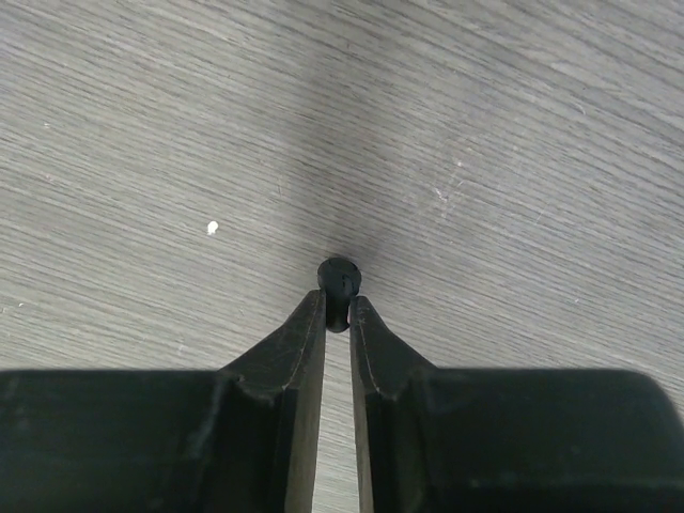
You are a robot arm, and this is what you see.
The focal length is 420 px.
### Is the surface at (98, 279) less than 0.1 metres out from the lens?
No

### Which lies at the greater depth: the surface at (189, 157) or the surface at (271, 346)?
surface at (189, 157)

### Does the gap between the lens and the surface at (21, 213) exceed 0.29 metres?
No

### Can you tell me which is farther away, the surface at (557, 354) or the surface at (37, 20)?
surface at (557, 354)

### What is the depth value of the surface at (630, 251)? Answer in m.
0.15

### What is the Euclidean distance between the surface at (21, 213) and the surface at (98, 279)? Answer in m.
0.03

